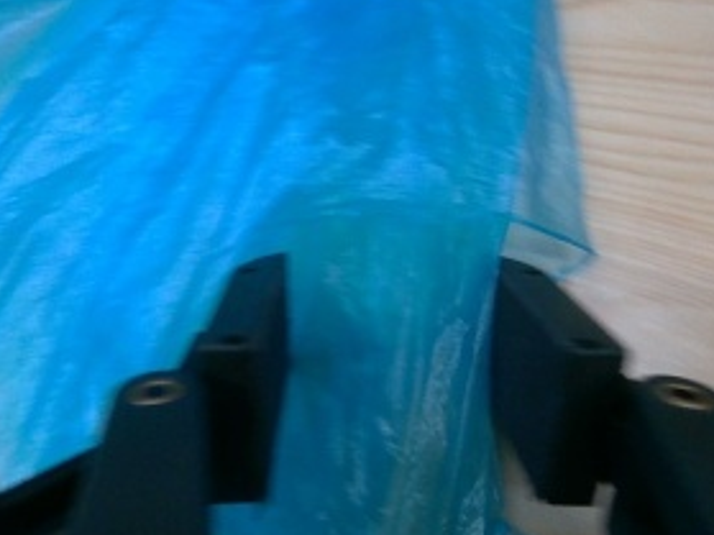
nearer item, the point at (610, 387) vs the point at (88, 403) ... the point at (610, 387)
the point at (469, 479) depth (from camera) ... 87 mm
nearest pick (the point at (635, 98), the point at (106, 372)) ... the point at (106, 372)
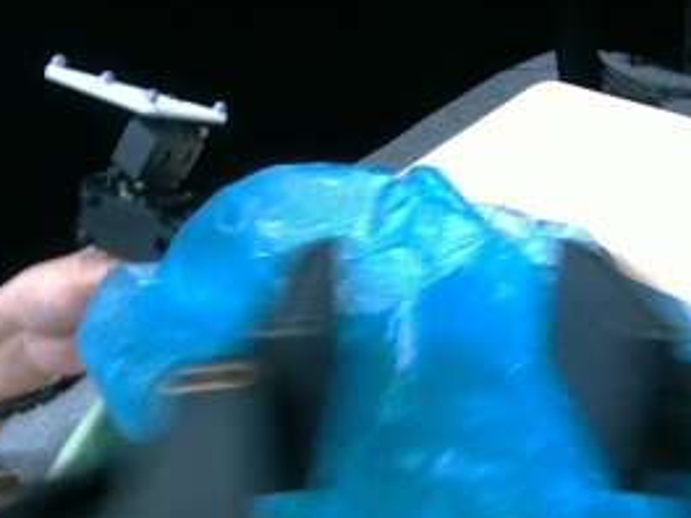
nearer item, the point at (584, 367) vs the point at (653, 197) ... the point at (584, 367)
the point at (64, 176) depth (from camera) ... 1055 mm
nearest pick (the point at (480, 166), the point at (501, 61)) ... the point at (480, 166)
